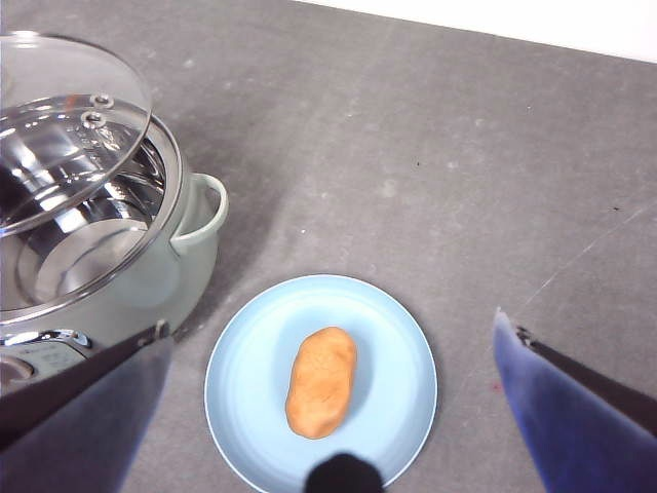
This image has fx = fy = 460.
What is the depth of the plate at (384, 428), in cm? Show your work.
Physical size ≈ 19.9 cm
Edge pixels: (205, 392), (435, 373)
Apparent size = sqrt((435 - 205)^2 + (392 - 373)^2) = 231 px
Depth = focal length * physical size / apparent size = 460 * 19.9 / 231 = 39.6 cm
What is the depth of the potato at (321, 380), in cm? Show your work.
Physical size ≈ 8.9 cm
Edge pixels: (310, 438), (332, 327)
Apparent size = sqrt((332 - 310)^2 + (438 - 327)^2) = 113 px
Depth = focal length * physical size / apparent size = 460 * 8.9 / 113 = 36.2 cm
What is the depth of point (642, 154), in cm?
56.1
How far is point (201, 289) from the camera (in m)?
0.436
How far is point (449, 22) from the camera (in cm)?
71.1
